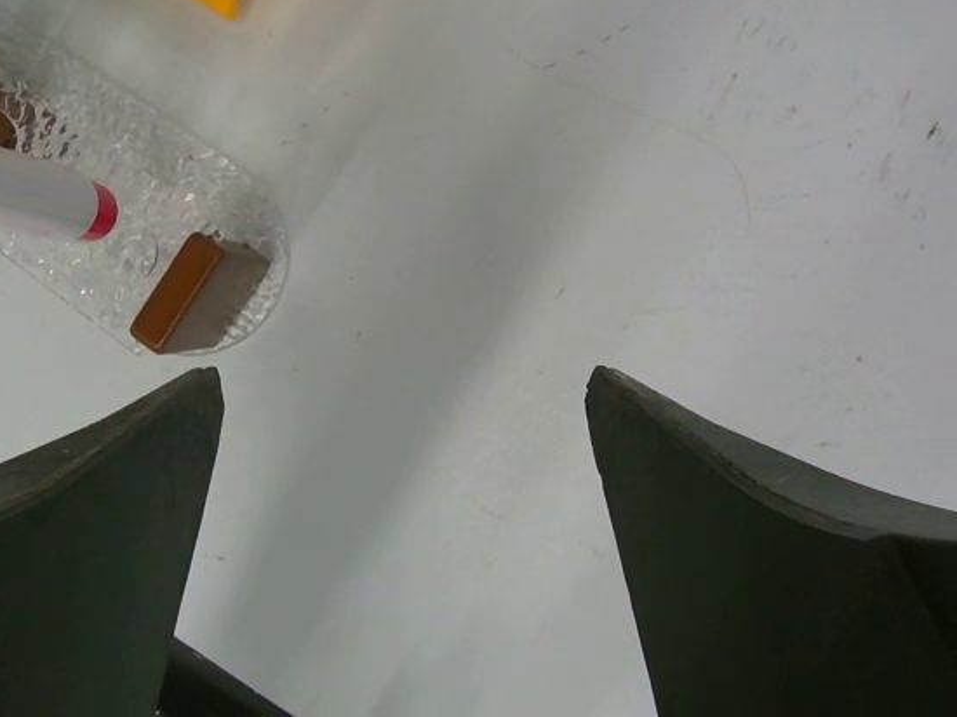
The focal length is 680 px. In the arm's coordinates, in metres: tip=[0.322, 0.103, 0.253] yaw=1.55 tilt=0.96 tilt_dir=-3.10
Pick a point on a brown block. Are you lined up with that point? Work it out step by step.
Brown block: at (213, 277)
Spot straight below the gripper: (448, 361)
Gap right in the picture ≈ -0.108 m
Gap up in the picture ≈ 0.042 m
Picture right, in the arm's axes = (cos(yaw), sin(yaw)) = (cos(1.55), sin(1.55)) = (0.021, 1.000)
Picture up, in the arm's axes = (-sin(yaw), cos(yaw)) = (-1.000, 0.021)
Move = gap right * picture right + gap up * picture up = -0.108 * (0.021, 1.000) + 0.042 * (-1.000, 0.021) = (-0.044, -0.107) m
New position = tip + move = (0.322, 0.103) + (-0.044, -0.107) = (0.278, -0.004) m
Length of the move = sqrt((-0.044)^2 + (-0.107)^2) = 0.116 m
Lined up (within 0.02 m)? 0.116 >= 0.02, so no
